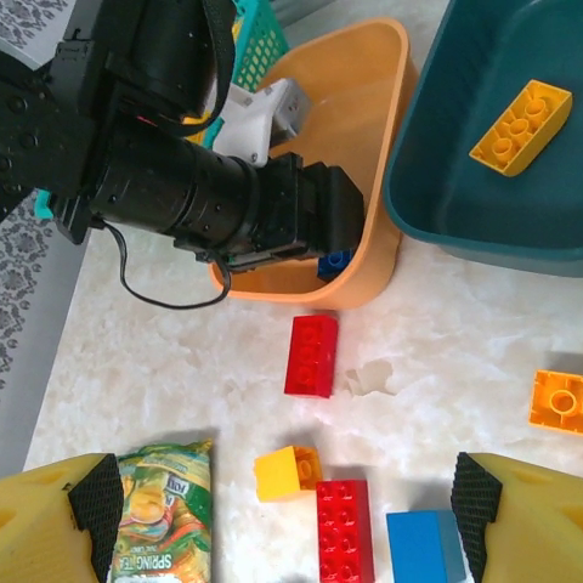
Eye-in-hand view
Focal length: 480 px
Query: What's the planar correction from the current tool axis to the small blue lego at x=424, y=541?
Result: 0.079 m to the right and 0.171 m down
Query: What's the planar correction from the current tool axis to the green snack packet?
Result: 0.104 m to the left and 0.291 m down
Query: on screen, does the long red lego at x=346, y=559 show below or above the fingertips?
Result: Below
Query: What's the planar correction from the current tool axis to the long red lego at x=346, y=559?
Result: 0.040 m to the right and 0.215 m down
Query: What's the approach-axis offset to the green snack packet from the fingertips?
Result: Approximately 0.201 m
